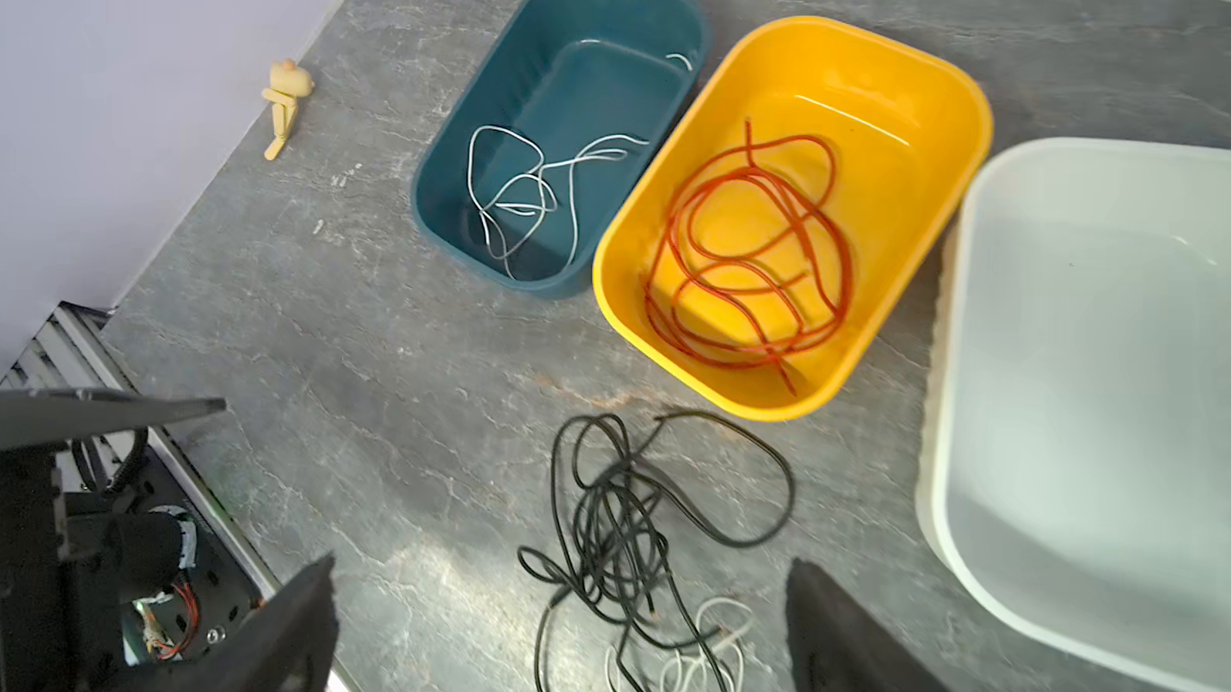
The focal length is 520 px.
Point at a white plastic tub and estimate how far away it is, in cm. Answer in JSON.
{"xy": [1103, 492], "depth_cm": 29.1}
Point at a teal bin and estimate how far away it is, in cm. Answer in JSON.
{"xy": [588, 71], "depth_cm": 46.7}
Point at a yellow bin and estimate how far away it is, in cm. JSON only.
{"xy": [820, 77], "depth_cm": 38.0}
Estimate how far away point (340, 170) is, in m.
0.526
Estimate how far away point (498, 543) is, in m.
0.378
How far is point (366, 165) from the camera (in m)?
0.517
